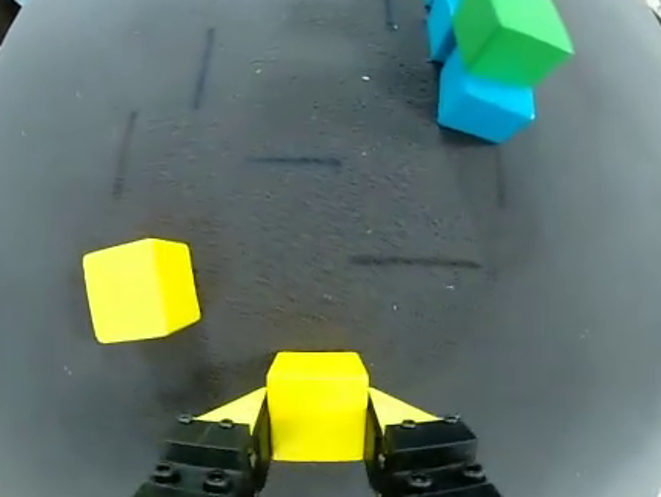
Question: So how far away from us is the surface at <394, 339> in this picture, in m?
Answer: Approximately 0.117 metres.

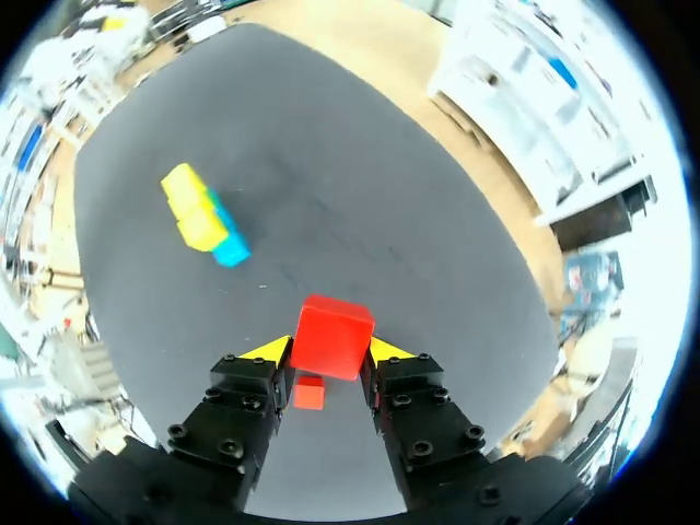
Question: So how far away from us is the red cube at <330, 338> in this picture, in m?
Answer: Approximately 0.091 metres.

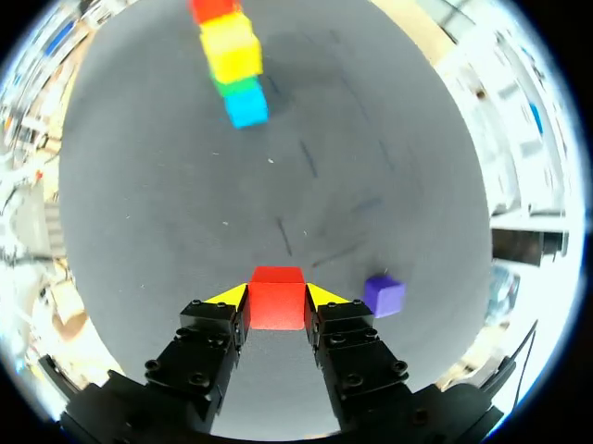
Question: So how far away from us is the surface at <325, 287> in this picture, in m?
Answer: Approximately 0.176 metres.

